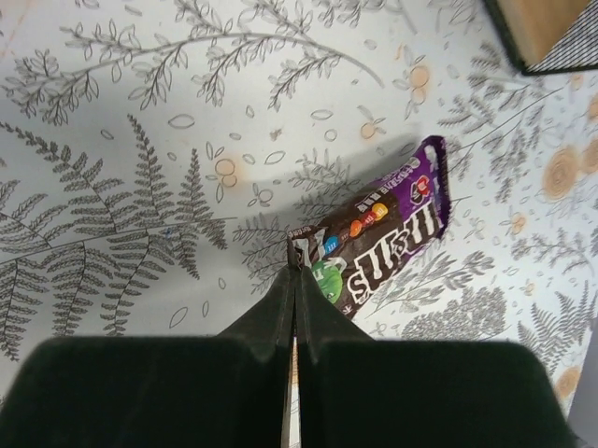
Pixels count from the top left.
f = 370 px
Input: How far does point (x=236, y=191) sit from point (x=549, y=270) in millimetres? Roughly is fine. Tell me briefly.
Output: Just about 277 mm.
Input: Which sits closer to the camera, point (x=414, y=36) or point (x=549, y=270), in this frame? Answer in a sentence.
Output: That's point (x=414, y=36).
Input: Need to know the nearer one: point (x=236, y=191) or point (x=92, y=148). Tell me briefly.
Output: Should be point (x=92, y=148).
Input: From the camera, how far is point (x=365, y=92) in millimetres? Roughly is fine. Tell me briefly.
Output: Roughly 187 mm.
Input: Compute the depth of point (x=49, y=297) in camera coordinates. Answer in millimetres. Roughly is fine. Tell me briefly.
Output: Around 152 mm.
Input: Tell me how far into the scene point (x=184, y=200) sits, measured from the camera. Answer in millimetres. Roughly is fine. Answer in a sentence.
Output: It's about 165 mm away.
